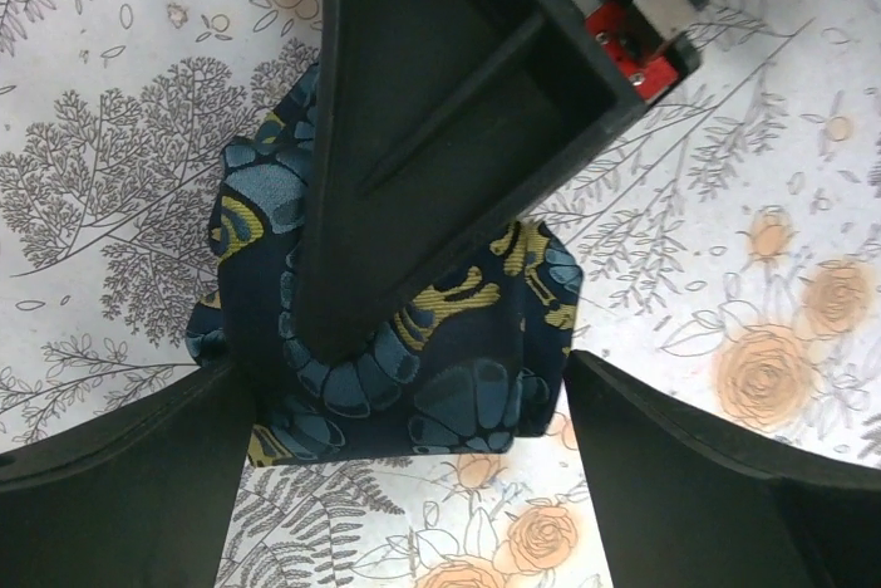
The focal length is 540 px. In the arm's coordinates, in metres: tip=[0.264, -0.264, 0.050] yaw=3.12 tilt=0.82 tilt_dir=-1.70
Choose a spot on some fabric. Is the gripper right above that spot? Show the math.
Fabric: pixel (448, 390)
Spot straight below the gripper: (415, 360)
Offset right in the image ≈ 0.004 m
Offset up in the image ≈ -0.001 m
Image right, in the arm's axes = (cos(yaw), sin(yaw)) = (cos(3.12), sin(3.12)) = (-1.000, 0.022)
Image up, in the arm's axes = (-sin(yaw), cos(yaw)) = (-0.022, -1.000)
Move = offset right × image right + offset up × image up = 0.004 × (-1.000, 0.022) + (-0.001) × (-0.022, -1.000) = (-0.004, 0.001) m
Goal = tip + move = (0.264, -0.264) + (-0.004, 0.001) = (0.260, -0.263) m
Length of the move = √((-0.004)² + 0.001²) = 0.004 m
Lined up (within 0.02 m)? 0.004 < 0.02, so yes
